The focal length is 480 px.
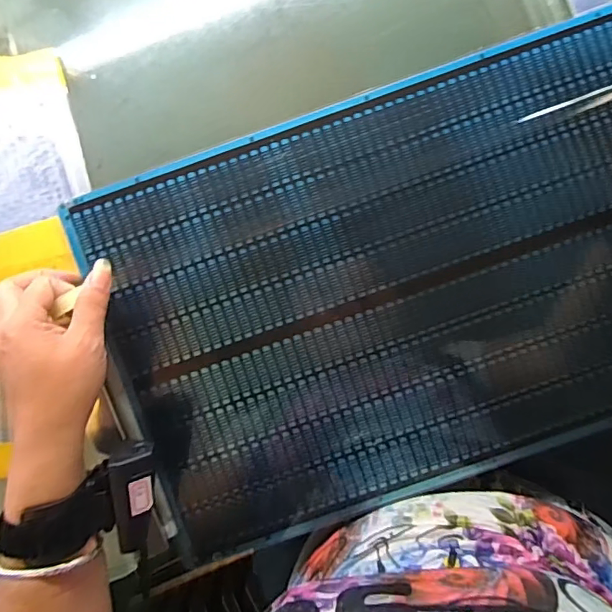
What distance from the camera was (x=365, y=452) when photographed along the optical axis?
1.375ft

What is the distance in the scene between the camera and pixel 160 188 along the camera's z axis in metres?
0.382

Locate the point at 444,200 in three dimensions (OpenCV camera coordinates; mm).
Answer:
(114, -90, 382)

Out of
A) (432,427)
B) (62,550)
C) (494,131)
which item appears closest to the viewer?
(62,550)

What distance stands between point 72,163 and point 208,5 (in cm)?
17.1

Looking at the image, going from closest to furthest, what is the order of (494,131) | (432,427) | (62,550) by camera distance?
(62,550)
(494,131)
(432,427)

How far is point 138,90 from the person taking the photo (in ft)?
1.221

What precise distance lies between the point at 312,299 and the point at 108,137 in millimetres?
214

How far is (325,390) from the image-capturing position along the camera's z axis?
411 mm

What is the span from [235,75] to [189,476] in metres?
0.336

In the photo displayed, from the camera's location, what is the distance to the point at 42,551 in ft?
1.040

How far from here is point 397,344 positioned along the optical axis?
402 millimetres

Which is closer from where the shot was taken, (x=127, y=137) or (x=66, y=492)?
(x=66, y=492)

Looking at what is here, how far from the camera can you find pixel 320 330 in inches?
15.85

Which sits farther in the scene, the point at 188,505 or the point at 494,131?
the point at 188,505

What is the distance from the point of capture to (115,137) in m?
0.378

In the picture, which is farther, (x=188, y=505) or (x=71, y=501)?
(x=188, y=505)

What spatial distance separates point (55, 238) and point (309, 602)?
316 millimetres

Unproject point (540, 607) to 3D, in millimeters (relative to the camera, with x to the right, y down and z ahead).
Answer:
(102, 129, 227)

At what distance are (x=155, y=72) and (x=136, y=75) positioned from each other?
16 millimetres

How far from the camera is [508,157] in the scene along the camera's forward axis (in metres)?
0.375

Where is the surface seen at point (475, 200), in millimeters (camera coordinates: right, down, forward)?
(140, -90, 382)
